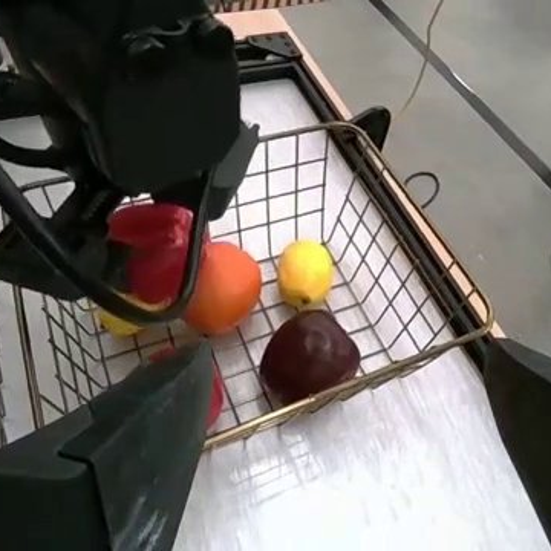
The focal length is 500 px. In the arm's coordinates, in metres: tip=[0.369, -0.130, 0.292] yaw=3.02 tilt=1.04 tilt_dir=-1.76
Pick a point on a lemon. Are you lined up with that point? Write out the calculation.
Lemon: at (305, 274)
Where the gripper would land if it went straight down: below the picture
Error right in the picture ≈ 0.016 m
Error up in the picture ≈ 0.223 m
Picture right, in the arm's axes = (cos(yaw), sin(yaw)) = (cos(3.02), sin(3.02)) = (-0.993, 0.121)
Picture up, in the arm's axes = (-sin(yaw), cos(yaw)) = (-0.121, -0.993)
Move = error right × picture right + error up × picture up = 0.016 × (-0.993, 0.121) + 0.223 × (-0.121, -0.993) = (-0.043, -0.220) m
Goal = tip + move = (0.369, -0.130) + (-0.043, -0.220) = (0.326, -0.350) m
Length of the move = √((-0.043)² + (-0.220)²) = 0.224 m
Lined up (within 0.02 m)? 0.224 ≥ 0.02, so no
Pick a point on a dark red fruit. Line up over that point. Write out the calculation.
Dark red fruit: at (308, 355)
Where the gripper would land if it went straight down: below the picture
Error right in the picture ≈ 0.017 m
Error up in the picture ≈ 0.132 m
Picture right, in the arm's axes = (cos(yaw), sin(yaw)) = (cos(3.02), sin(3.02)) = (-0.993, 0.121)
Picture up, in the arm's axes = (-sin(yaw), cos(yaw)) = (-0.121, -0.993)
Move = error right × picture right + error up × picture up = 0.017 × (-0.993, 0.121) + 0.132 × (-0.121, -0.993) = (-0.033, -0.129) m
Goal = tip + move = (0.369, -0.130) + (-0.033, -0.129) = (0.336, -0.259) m
Length of the move = √((-0.033)² + (-0.129)²) = 0.133 m
Lined up already (within 0.02 m)? 0.133 ≥ 0.02, so no
